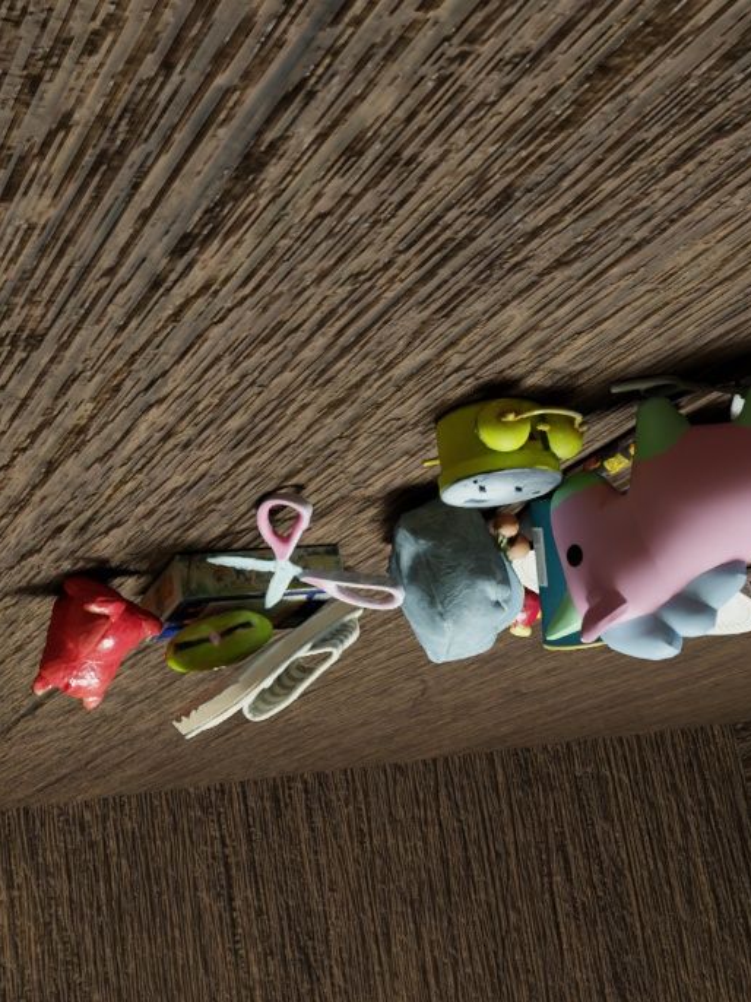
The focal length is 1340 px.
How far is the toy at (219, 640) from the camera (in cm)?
114.1
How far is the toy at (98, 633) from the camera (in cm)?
110.1
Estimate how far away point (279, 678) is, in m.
1.138
